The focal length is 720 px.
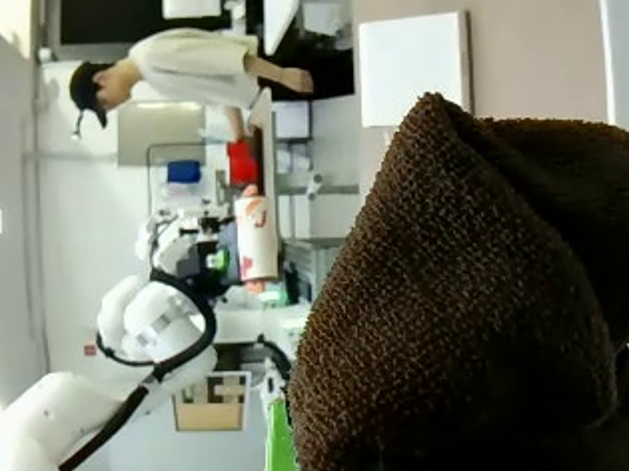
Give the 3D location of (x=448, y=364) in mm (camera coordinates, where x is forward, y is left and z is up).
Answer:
(117, -22, -21)

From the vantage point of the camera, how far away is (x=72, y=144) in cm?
514.3

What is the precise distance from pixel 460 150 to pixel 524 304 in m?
0.029

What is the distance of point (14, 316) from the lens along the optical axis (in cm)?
455.7

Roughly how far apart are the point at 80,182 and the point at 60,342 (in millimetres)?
1203

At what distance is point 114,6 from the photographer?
5.052 metres

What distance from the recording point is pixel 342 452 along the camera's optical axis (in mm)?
118

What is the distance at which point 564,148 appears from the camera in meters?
0.133

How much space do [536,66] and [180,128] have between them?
16.001ft

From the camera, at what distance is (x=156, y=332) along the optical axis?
1.150 m

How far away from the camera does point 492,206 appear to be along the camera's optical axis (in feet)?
0.398

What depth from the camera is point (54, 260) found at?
515.7 cm

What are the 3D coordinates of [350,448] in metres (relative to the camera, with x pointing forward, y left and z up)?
(0.118, -0.006, -0.035)

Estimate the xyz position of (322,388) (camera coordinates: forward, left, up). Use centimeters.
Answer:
(12.3, -0.1, -2.6)

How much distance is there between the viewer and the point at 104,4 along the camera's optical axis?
5.032 metres

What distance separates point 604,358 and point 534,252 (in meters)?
0.023
